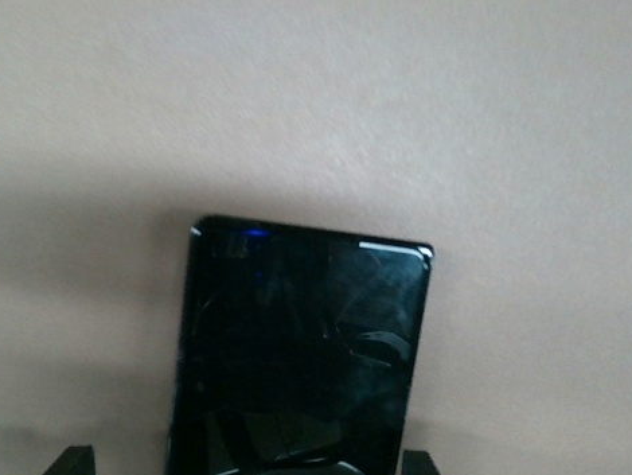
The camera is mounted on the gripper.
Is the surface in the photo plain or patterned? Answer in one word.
Plain

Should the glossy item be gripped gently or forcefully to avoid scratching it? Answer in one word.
Gently

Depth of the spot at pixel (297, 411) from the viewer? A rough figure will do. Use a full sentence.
The distance from the camera to the spot at pixel (297, 411) comes out to 152 mm.

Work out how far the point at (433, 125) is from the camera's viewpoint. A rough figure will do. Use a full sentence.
The range from the camera to the point at (433, 125) is 162 mm.

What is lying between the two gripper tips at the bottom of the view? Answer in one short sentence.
A shiny black rectangular device is between the gripper tips.

